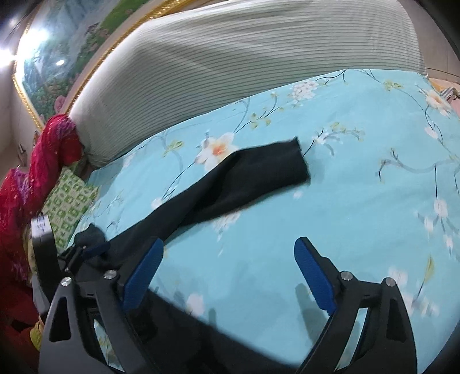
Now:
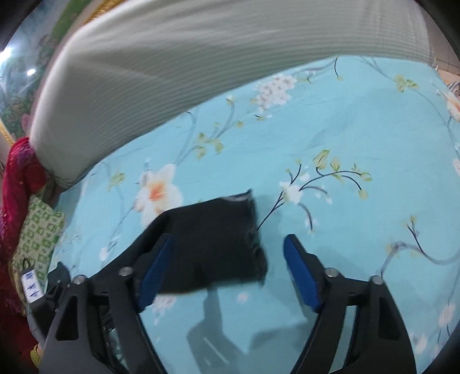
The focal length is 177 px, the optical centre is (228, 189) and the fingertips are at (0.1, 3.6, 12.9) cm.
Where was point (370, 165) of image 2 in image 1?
[364, 127]
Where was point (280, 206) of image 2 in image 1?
[313, 146]
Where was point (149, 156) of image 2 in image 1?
[209, 128]
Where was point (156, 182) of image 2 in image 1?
[217, 144]
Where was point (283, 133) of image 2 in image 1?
[311, 114]
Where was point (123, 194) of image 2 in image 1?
[181, 156]
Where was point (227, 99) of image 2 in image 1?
[272, 93]
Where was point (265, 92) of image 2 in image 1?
[297, 90]
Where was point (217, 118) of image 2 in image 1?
[265, 105]
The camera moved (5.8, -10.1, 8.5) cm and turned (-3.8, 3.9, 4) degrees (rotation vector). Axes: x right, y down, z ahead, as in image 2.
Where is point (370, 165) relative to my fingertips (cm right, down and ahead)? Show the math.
Same point in image 1: (364, 127)
Lens distortion: too large to triangulate
Depth ≈ 12.1 cm
Right of the camera ≈ 12.8 cm
Down from the camera ≈ -2.2 cm
Offset = (right, down, depth) - fingertips = (12.8, -2.2, 12.1) - (0.1, 3.6, 12.9) = (12.7, -5.8, -0.8) cm
Between the fingers? no
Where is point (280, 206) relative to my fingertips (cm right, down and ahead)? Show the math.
Same point in image 1: (313, 146)
Lens distortion: too large to triangulate
Depth ≈ 15.2 cm
Right of the camera = (x - centre x) × depth / focal length = (280 - 228) × 15.2 / 177 = 4.5 cm
Down from the camera = (y - centre y) × depth / focal length = (206 - 189) × 15.2 / 177 = 1.5 cm
Offset = (right, down, depth) - fingertips = (4.5, 1.5, 15.2) - (0.1, 3.6, 12.9) = (4.4, -2.1, 2.3) cm
Between the fingers? no
